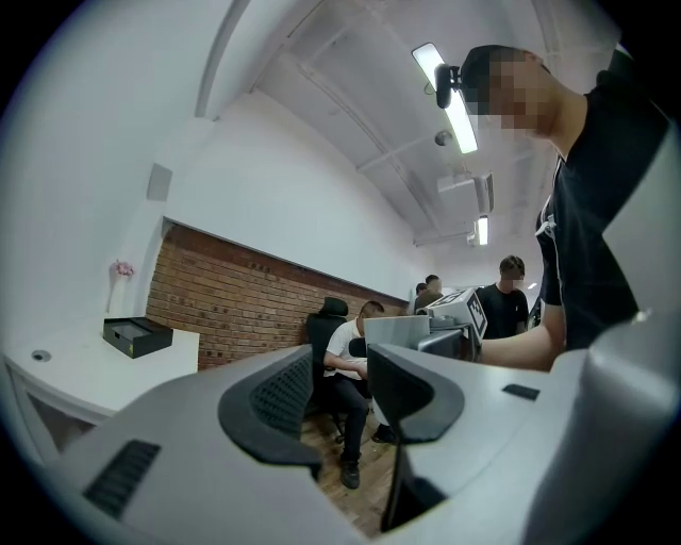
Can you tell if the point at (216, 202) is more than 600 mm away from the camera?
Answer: Yep.
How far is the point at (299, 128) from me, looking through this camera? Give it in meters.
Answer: About 1.406 m.
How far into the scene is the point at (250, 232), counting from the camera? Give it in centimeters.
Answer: About 109.2 cm.
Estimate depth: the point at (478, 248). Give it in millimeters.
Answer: About 3500 mm.
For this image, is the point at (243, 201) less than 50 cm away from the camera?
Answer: Nope.
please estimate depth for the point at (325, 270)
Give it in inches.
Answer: About 62.3 in.
